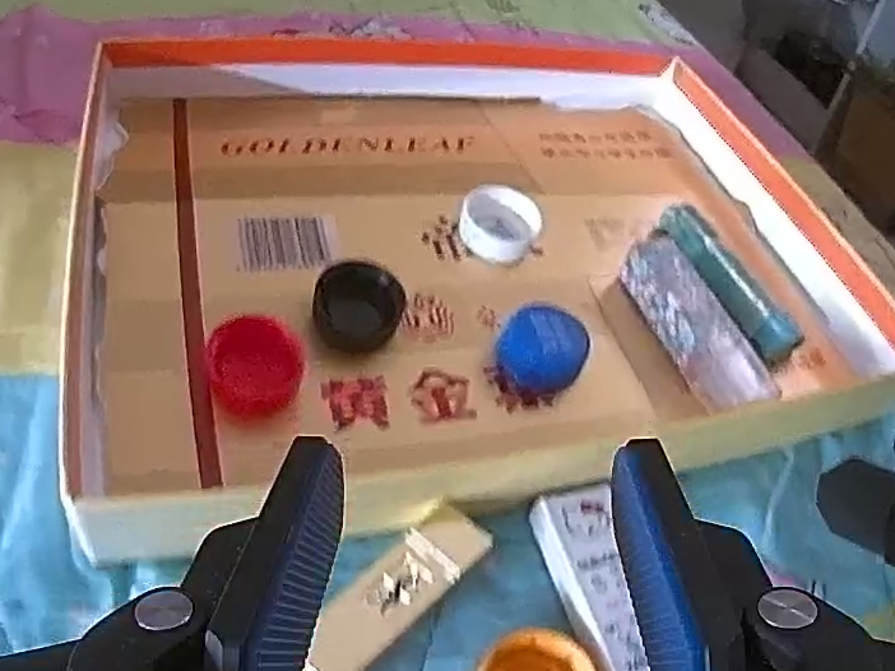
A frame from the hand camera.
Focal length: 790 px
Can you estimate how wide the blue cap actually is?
3.0 cm
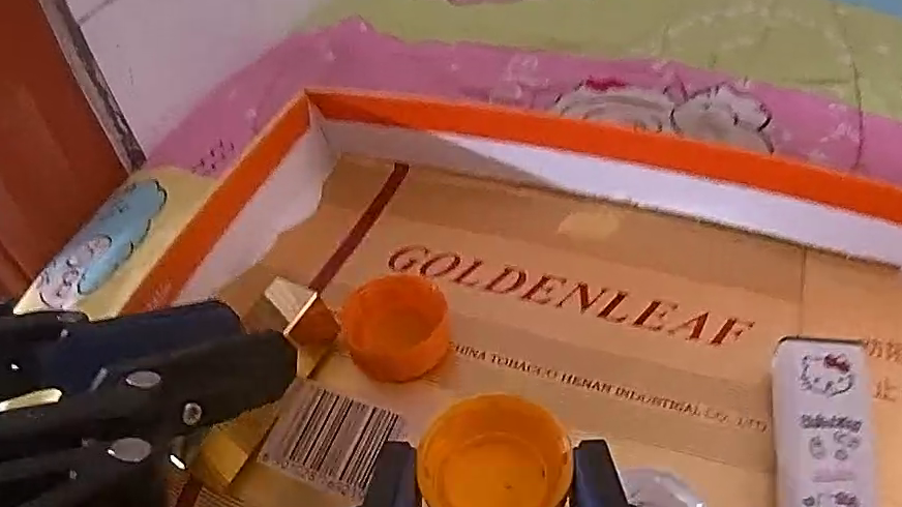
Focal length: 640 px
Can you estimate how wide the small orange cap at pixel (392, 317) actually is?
2.9 cm
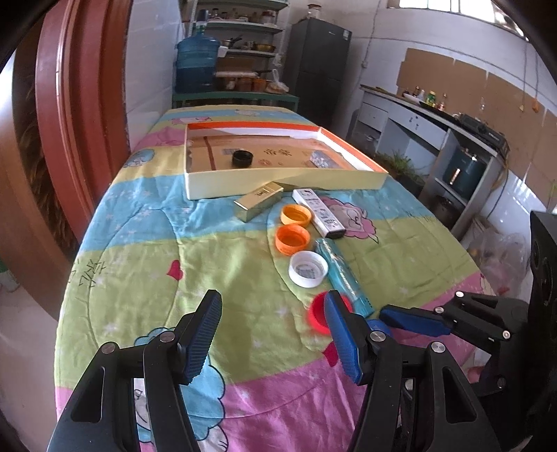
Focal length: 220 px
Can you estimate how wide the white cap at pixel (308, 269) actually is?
3.2 cm
